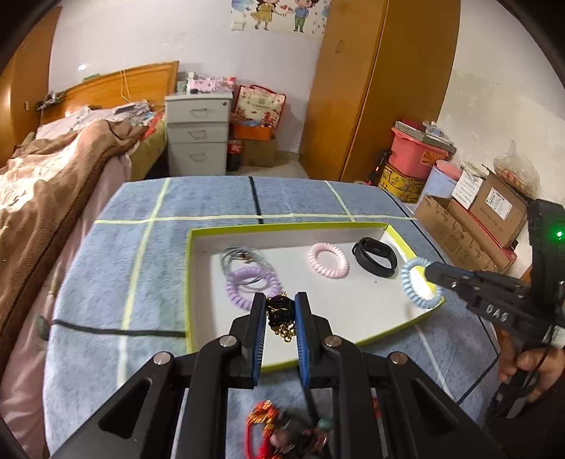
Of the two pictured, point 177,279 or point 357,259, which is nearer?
point 177,279

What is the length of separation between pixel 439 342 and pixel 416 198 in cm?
107.2

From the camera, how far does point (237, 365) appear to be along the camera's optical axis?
0.07 meters

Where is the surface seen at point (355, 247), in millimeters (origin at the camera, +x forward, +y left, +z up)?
(273, -100, -6)

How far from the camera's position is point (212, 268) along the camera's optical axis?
22.7 centimetres

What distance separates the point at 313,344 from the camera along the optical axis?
0.08 m

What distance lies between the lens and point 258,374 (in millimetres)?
71

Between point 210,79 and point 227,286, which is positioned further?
point 210,79

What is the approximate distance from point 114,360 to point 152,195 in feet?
0.87

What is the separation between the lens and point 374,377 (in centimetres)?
6.2

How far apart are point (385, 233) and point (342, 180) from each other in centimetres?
91.4

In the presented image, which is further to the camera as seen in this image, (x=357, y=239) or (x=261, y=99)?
(x=261, y=99)

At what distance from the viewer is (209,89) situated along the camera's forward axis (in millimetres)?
1129

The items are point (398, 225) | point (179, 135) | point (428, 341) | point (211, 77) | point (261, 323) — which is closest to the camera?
point (261, 323)

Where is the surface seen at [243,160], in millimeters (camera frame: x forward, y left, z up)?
(1531, 265, 622)

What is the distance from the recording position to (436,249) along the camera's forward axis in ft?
1.09

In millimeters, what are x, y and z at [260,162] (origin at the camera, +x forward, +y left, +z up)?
(1585, 147, 618)

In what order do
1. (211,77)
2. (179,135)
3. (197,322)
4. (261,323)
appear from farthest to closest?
(211,77) → (179,135) → (197,322) → (261,323)

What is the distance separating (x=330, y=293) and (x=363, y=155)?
103.3 centimetres

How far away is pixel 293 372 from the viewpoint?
0.16 m

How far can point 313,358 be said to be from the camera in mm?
71

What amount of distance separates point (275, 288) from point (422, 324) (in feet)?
0.61

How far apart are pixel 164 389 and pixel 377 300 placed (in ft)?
0.77
